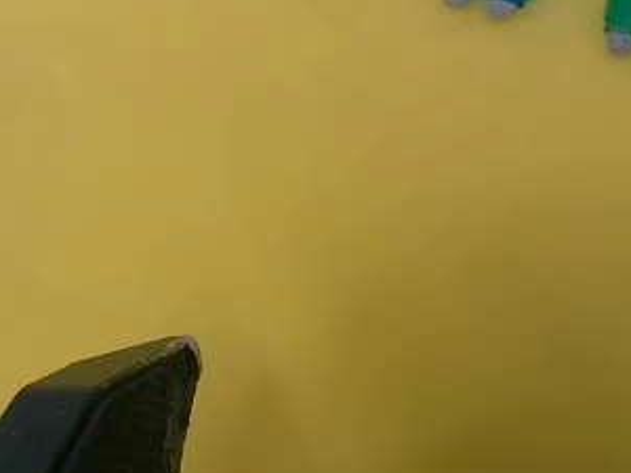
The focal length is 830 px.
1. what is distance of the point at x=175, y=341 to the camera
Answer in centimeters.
9.7cm
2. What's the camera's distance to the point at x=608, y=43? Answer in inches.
6.4in
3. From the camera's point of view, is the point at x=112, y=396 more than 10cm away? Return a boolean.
false
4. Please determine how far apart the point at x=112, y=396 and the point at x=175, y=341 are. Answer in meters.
0.021m
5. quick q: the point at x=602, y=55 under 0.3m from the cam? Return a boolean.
true
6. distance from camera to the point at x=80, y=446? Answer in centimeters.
6.8cm
